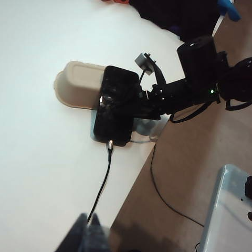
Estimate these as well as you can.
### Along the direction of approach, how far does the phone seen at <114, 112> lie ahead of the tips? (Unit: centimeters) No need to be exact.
39 centimeters.

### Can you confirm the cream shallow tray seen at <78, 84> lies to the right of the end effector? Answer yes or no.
No.

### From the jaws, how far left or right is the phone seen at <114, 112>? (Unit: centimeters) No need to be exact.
Right by 1 centimeter.

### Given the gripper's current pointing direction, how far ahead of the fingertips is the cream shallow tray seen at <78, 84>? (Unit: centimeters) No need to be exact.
43 centimeters.

